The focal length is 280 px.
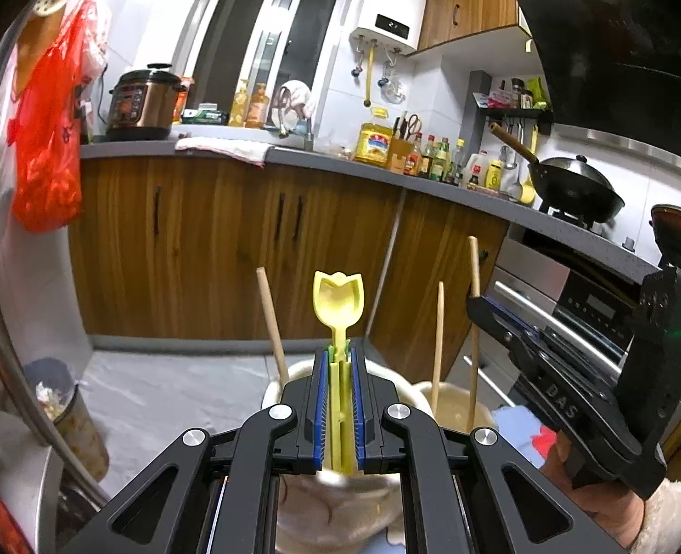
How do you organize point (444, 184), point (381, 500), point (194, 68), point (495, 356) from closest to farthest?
point (381, 500), point (495, 356), point (444, 184), point (194, 68)

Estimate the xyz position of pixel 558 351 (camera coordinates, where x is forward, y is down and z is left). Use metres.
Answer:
(0.156, 0.052, -0.159)

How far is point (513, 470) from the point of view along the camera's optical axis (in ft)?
0.160

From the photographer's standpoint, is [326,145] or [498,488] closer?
[498,488]

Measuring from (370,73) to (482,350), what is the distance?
1.435 meters

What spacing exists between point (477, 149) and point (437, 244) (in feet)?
2.846

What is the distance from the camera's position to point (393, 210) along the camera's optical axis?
103.2 centimetres

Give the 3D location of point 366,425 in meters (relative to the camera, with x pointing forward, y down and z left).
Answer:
(0.074, 0.043, -0.008)

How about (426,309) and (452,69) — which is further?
(452,69)

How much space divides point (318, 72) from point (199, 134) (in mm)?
777

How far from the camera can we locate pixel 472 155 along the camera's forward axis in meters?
1.214

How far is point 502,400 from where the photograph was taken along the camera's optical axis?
1.730ft

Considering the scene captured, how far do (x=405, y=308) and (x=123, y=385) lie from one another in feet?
3.536

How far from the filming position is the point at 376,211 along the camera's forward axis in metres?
1.010

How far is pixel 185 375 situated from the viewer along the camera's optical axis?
2.933 ft

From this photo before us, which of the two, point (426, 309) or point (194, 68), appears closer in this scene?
point (426, 309)

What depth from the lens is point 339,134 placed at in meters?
1.327

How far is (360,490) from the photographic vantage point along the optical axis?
92 mm

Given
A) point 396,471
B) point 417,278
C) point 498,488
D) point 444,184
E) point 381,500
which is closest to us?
point 498,488

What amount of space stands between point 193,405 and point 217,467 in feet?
3.068

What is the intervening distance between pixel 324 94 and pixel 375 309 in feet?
3.741

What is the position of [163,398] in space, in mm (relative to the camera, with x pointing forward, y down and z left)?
(763, 409, 607)

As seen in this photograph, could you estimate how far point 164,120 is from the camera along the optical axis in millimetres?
772
